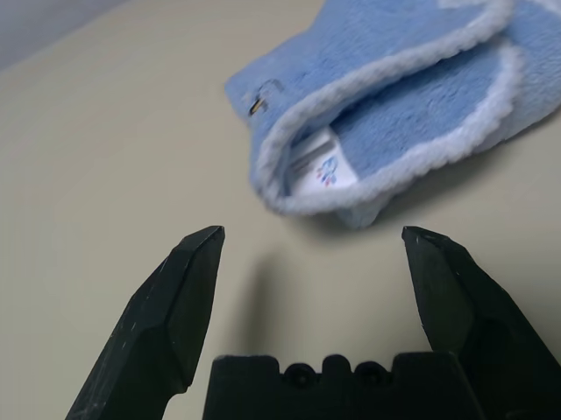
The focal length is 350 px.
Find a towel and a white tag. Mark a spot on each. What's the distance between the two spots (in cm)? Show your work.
Towel: at (394, 89), depth ≈ 13.8 cm
White tag: at (320, 168), depth ≈ 13.5 cm
Gap across the image ≈ 4.4 cm
Depth gap = 13.8 - 13.5 = 0.3 cm
Total distance = √(gap across the image² + depth gap²) = √(4.4² + 0.3²) = 4.4 cm
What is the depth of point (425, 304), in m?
0.104
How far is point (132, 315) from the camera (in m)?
0.079
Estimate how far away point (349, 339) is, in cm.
13.9
